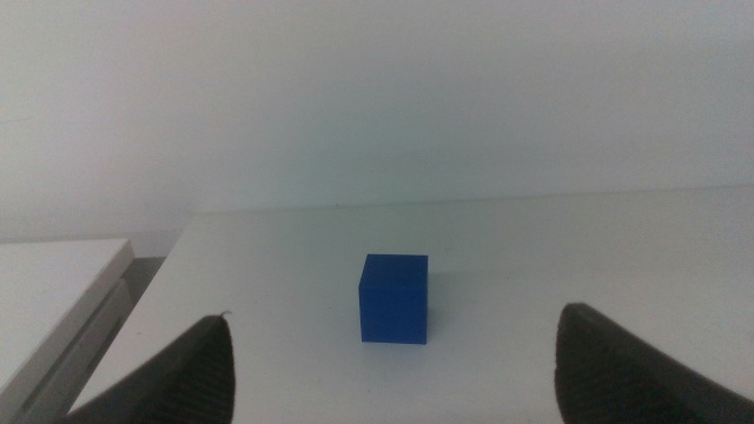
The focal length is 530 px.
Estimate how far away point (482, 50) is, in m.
0.564
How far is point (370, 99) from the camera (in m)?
0.584
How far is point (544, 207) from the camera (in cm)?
61.4
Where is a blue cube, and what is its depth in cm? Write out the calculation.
Pixel: (395, 298)
Edges: (393, 254), (393, 343)
Span in the image = 343 - 254 = 89 px
True span: about 6.9 cm
Depth = focal length * true span / span in the image = 530 * 6.9 / 89 = 41.1 cm
